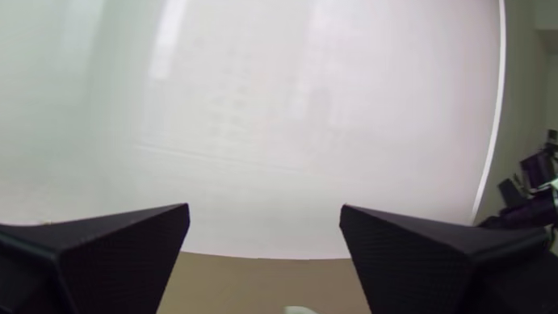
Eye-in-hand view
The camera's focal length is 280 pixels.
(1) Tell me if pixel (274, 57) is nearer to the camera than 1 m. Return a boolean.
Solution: True
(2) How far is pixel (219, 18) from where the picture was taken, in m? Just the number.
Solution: 0.508
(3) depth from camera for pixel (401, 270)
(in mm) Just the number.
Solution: 67
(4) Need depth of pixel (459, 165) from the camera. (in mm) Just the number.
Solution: 868
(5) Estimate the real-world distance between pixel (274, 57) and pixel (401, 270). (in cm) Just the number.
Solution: 55.5
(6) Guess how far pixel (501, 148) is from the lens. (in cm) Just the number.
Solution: 93.6
